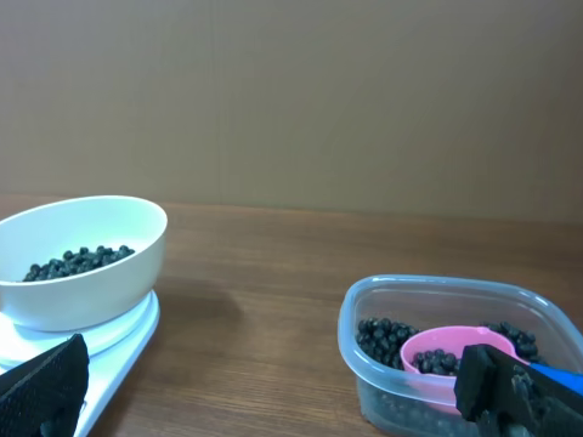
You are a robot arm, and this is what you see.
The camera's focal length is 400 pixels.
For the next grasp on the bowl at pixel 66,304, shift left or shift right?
left
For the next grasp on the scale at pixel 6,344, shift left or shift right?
left
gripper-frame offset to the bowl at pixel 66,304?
6.3 inches to the left; 4.3 inches down; 6.6 inches forward
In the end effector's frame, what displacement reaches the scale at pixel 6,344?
8.9 inches to the left; 6.2 inches down; 6.9 inches forward
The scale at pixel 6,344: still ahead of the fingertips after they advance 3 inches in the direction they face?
yes
